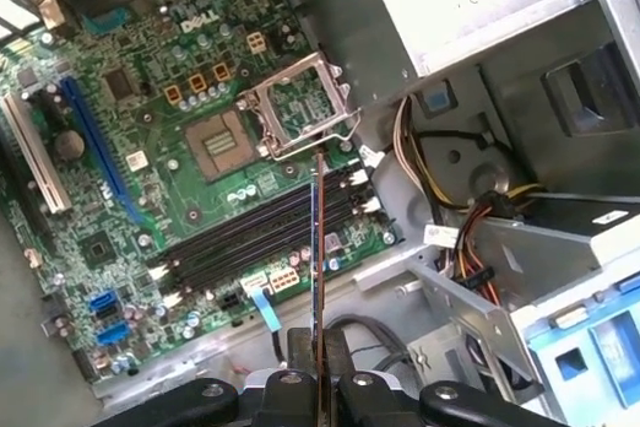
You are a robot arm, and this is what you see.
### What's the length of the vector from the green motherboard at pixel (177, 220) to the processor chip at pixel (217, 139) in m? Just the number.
0.064

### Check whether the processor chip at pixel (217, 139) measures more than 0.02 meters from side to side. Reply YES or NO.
YES.

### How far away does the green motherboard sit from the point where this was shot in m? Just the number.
0.343

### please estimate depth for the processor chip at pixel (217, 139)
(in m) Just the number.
0.340

